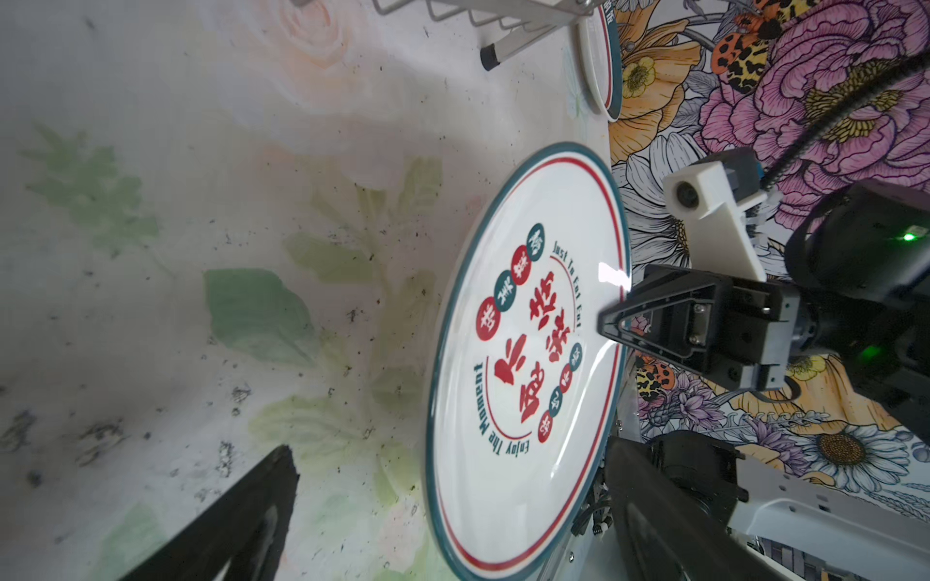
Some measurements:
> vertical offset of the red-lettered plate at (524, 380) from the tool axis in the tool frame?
Down: 3.2 cm.
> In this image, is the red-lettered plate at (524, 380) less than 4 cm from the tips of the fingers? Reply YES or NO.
NO.
